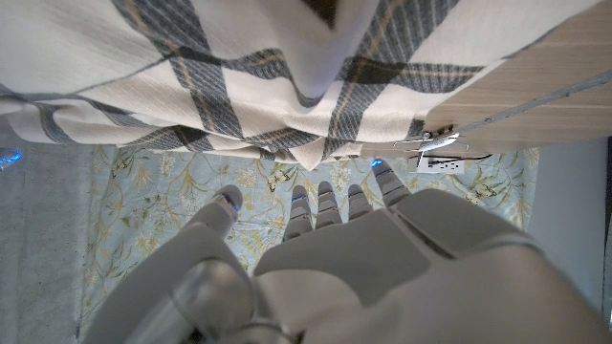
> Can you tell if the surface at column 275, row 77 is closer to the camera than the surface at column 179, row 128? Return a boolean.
true
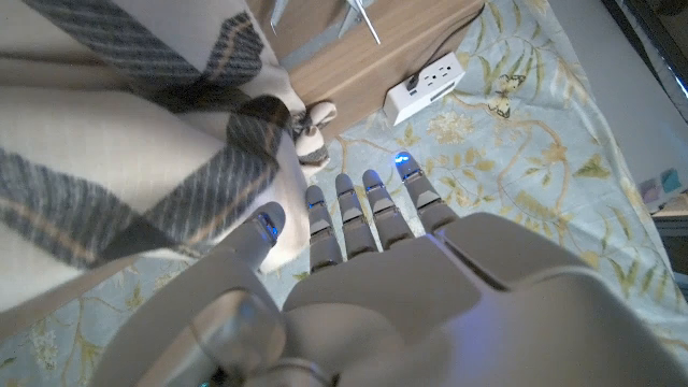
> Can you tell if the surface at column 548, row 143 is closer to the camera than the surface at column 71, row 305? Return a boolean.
true
